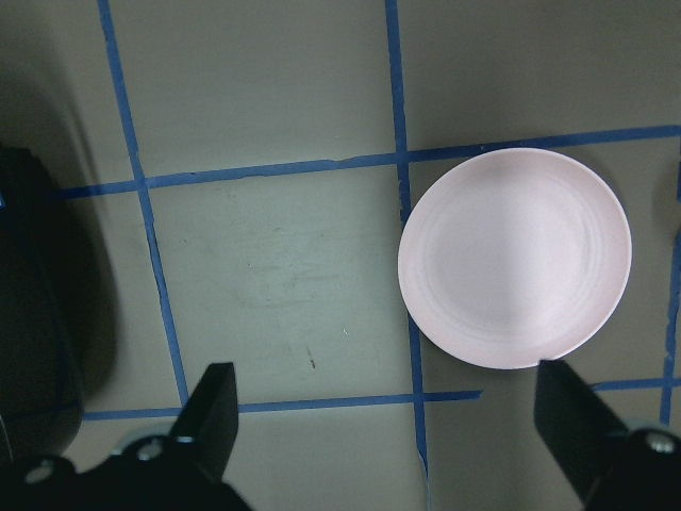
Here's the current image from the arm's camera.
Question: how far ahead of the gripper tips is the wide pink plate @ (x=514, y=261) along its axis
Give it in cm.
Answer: around 29 cm

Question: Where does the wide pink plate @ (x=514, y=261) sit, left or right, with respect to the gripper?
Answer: right

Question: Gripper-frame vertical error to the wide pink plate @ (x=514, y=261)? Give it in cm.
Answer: 3 cm down

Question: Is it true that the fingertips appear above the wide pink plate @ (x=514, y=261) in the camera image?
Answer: no

